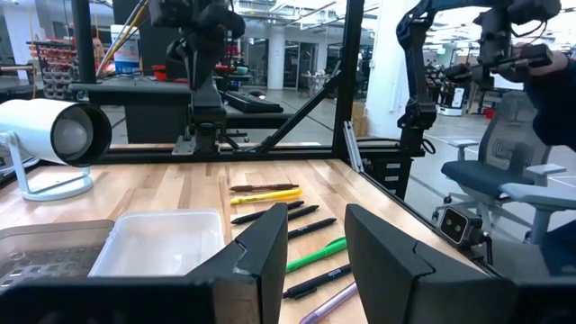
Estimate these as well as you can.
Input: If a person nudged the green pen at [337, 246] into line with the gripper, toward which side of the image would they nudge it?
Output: left
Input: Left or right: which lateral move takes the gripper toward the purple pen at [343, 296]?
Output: right
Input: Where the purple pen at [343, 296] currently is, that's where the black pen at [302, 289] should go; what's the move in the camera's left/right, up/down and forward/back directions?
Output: right 4.6 cm / down 0.4 cm / back 1.1 cm
